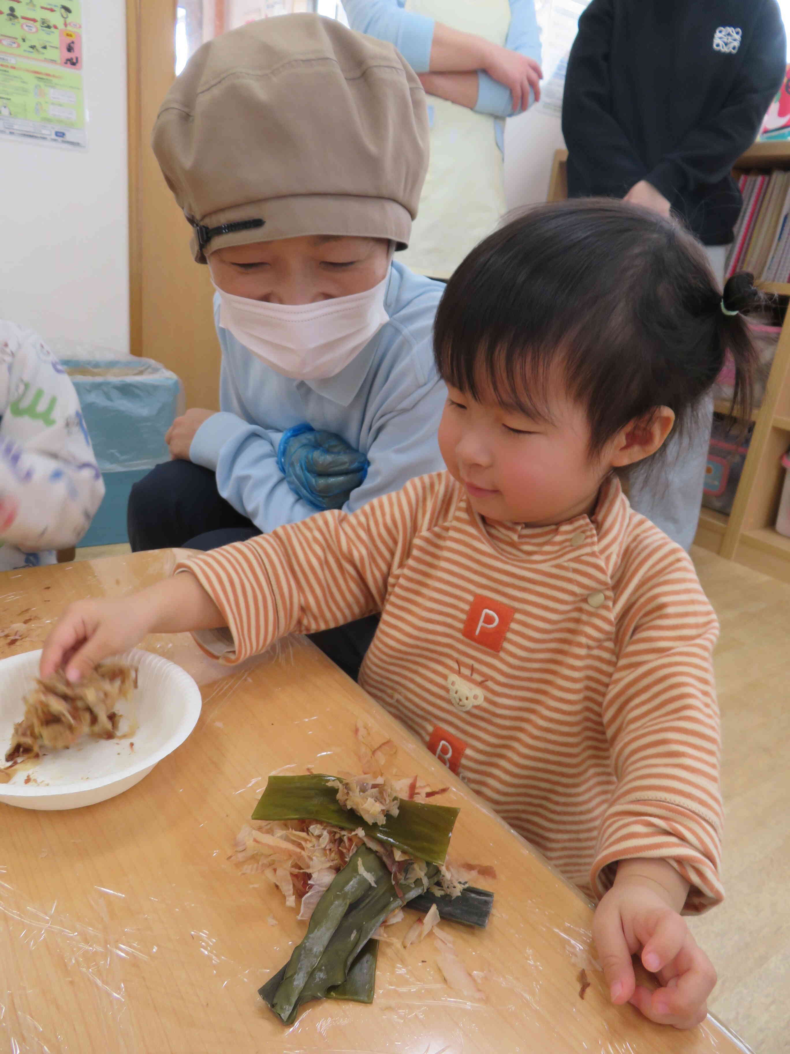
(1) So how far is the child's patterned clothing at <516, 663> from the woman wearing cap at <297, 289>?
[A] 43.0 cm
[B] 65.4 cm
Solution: A
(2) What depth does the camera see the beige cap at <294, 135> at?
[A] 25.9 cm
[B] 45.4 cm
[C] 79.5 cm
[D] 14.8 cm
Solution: C
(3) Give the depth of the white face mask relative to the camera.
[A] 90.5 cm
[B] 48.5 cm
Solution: A
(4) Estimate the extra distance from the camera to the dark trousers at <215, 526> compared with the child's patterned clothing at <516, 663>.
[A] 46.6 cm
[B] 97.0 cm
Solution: A
